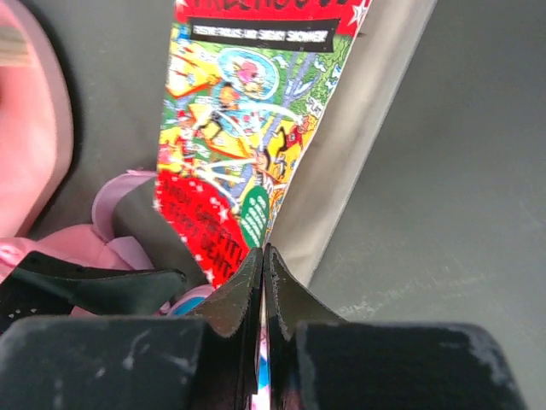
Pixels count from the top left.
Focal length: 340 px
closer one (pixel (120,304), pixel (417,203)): Pixel (417,203)
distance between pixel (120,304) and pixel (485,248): 24.1 cm
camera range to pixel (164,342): 3.3 cm
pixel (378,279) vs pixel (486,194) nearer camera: Pixel (486,194)
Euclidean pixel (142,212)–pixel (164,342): 28.2 cm
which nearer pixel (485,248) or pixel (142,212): Pixel (485,248)
